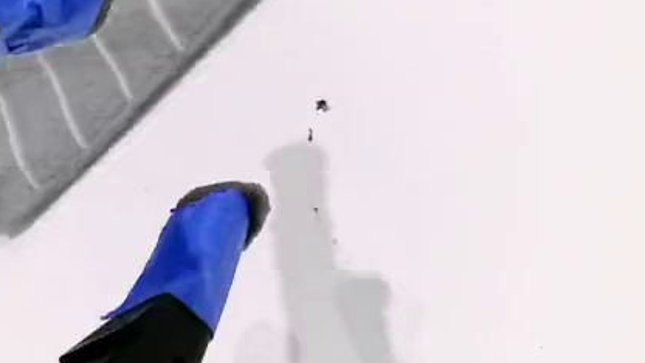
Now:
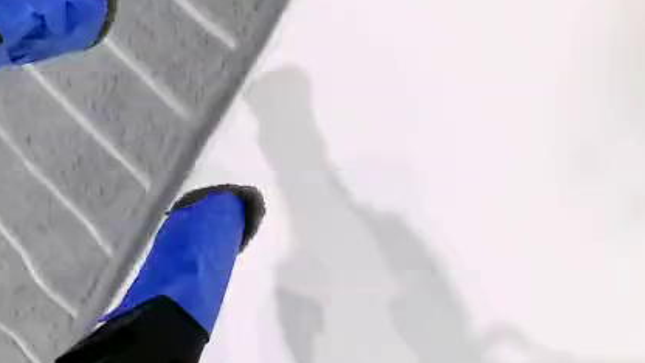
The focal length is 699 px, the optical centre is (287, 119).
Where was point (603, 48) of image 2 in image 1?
out of view
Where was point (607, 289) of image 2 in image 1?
out of view
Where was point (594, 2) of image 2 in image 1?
out of view
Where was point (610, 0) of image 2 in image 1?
out of view
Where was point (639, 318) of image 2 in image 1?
out of view
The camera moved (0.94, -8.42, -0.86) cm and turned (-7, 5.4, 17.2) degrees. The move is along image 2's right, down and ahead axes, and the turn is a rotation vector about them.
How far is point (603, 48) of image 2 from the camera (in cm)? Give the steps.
Same point in image 1: out of view, so can't triangulate
Estimated depth ≈ 14.9 cm
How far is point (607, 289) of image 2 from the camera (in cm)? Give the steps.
Same point in image 1: out of view, so can't triangulate
Estimated depth ≈ 15.1 cm
